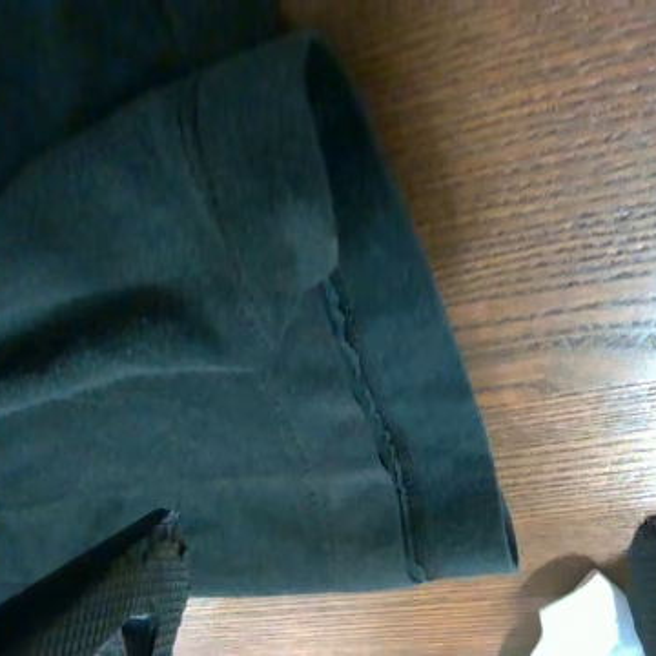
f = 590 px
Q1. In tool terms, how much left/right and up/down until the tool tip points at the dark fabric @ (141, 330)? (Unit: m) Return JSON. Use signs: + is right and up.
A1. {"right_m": -0.060, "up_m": 0.015}

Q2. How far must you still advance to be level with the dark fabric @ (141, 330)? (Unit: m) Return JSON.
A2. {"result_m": 0.048}

